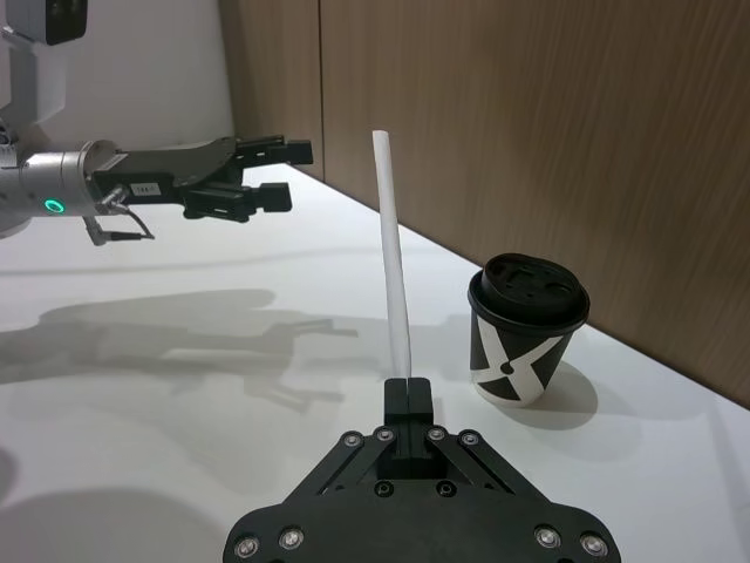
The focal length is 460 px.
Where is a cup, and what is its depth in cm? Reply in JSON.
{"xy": [530, 305], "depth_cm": 32.3}
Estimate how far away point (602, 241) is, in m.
0.444
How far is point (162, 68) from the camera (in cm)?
89.9
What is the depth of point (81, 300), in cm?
50.7
